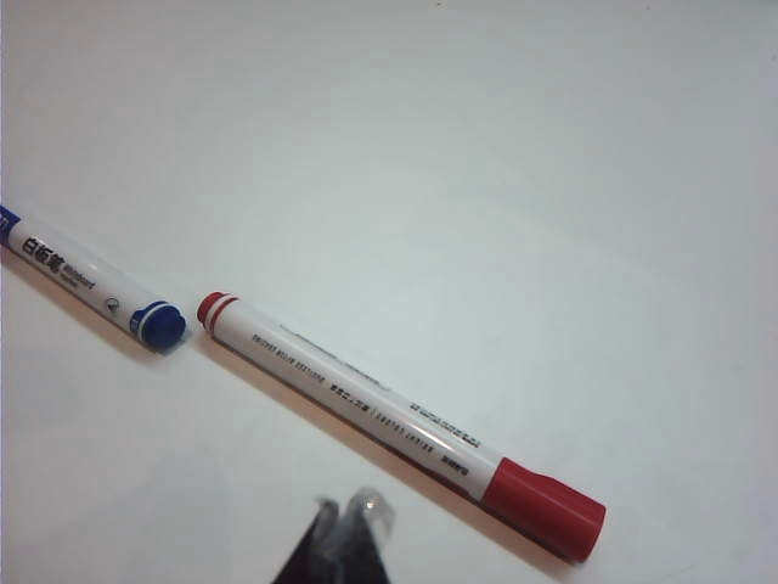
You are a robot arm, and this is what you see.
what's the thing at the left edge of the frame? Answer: a blue and white whiteboard marker
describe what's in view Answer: Two whiteboard markers, one blue and one red, lie roughly end to end on a plain white surface, with a blurry gripper tip at the bottom edge.
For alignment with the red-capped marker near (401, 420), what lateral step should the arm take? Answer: Right 0.01 m
